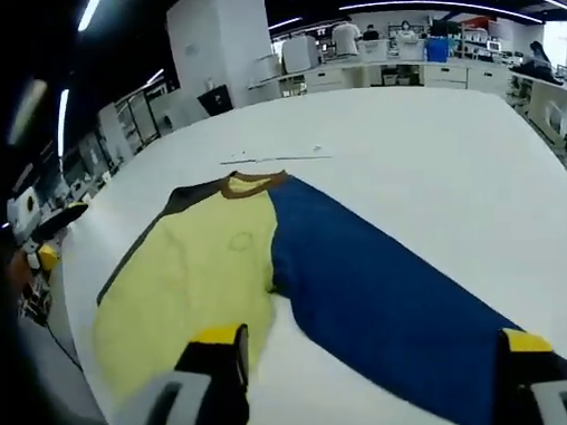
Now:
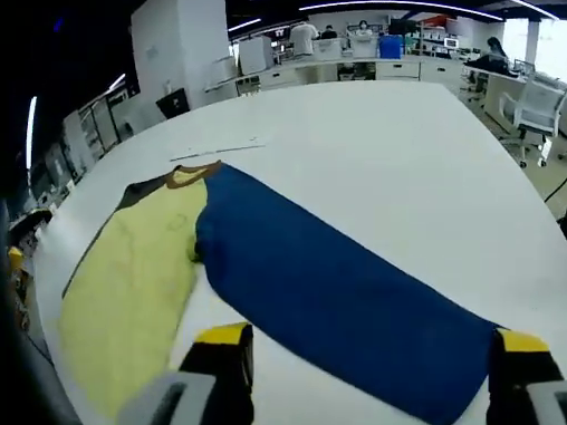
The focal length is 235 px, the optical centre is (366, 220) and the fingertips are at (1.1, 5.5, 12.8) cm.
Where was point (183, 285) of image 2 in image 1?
[261, 320]
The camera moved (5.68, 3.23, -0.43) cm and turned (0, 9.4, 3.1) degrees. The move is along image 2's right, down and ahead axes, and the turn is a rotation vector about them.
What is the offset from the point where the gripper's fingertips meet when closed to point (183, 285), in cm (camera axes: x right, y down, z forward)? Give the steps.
Match in image 1: (261, 320)
Lens distortion: noticeable, but triangulation still works here
With the camera's turn undone = (261, 320) rotated by (0, -9.4, -3.1) degrees = (217, 336)
Shift in y = 336 − 285 = 51 px
Pixels from centre = 336 − 220 = 116 px
Depth = (focal length × move down − pixels from centre × move ahead) ÷ shift = (235 × 3.23 − 116 × (-0.43)) ÷ 51 = (759.05 − (-49.88)) ÷ 51 = 808.93 ÷ 51 = 15.9 cm
Right of the camera ≈ -16.6 cm
Down from the camera ≈ 5.9 cm
From the fingertips = (right, down, depth) − fingertips = (-16.6, 5.9, 15.9) − (1.1, 5.5, 12.8) = (-17.7, 0.4, 3.1) cm
Between the fingers? no
